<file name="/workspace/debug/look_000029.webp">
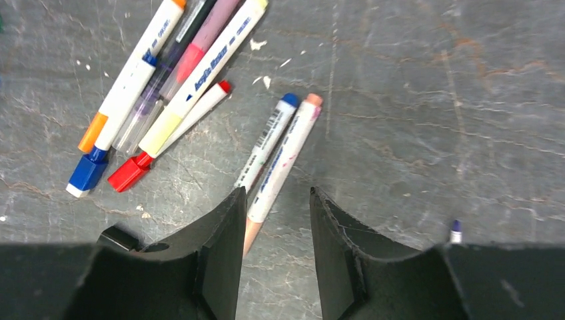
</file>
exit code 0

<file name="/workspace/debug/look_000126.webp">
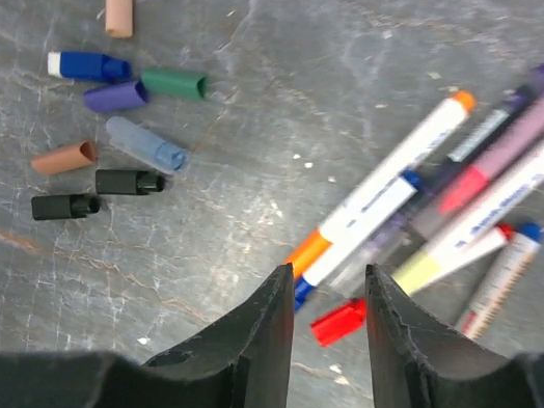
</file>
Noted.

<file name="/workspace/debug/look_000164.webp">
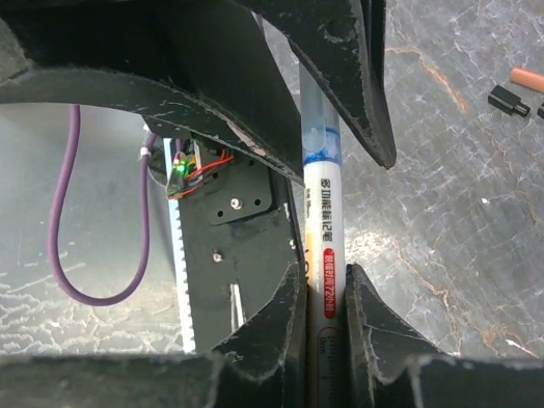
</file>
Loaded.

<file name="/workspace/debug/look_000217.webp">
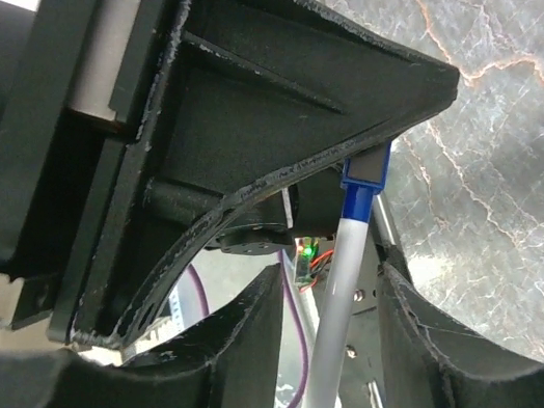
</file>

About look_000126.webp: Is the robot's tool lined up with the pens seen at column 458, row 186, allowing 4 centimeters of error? Nope.
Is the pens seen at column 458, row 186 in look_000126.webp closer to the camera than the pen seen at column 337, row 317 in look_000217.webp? Nope.
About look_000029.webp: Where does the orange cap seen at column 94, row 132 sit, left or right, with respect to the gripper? Left.
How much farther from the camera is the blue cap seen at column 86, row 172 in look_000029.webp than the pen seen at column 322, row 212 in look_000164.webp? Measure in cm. 6.7 centimeters.
